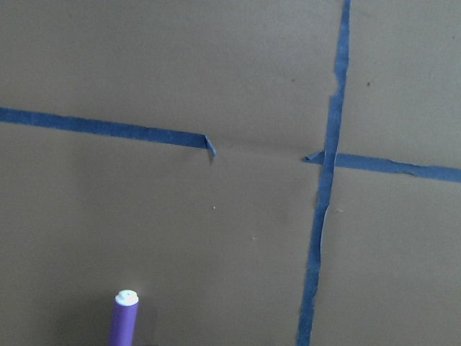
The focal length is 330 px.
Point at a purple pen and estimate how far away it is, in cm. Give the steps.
Location: (125, 308)
Edge pixels: (112, 316), (135, 320)
Size in the image = √((135 - 112)² + (320 - 316)²) = 23 px
Actual size ≈ 1.6 cm
Depth = focal length × actual size / size in the image = 330 × 1.6 / 23 = 23.0 cm
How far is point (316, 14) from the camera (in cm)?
24.0
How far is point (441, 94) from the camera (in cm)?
24.5
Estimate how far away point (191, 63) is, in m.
0.24
